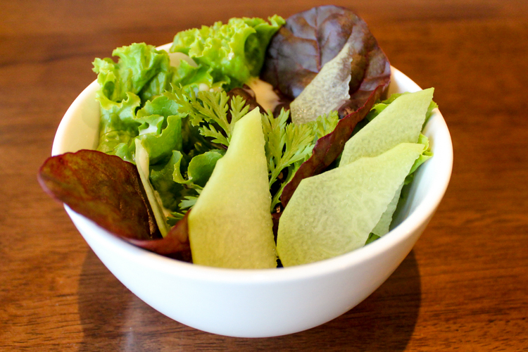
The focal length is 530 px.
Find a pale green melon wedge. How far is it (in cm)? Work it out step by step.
Pixel: (236, 205)
Edges: (227, 267), (252, 110)
Span in pixels = sqrt((252 - 227)**2 + (267 - 110)**2) = 159 px
Real span ~ 5.0 cm
Distance = focal length * real span / span in pixels = 530 * 5.0 / 159 = 16.7 cm
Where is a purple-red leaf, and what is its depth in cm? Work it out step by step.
Pixel: (111, 199)
Edges: (48, 158), (190, 253)
Span in pixels = sqrt((190 - 48)**2 + (253 - 158)**2) = 171 px
Real span ~ 5.2 cm
Distance = focal length * real span / span in pixels = 530 * 5.2 / 171 = 16.1 cm
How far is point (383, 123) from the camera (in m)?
0.20
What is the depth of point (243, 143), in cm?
17.7
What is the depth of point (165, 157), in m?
0.21
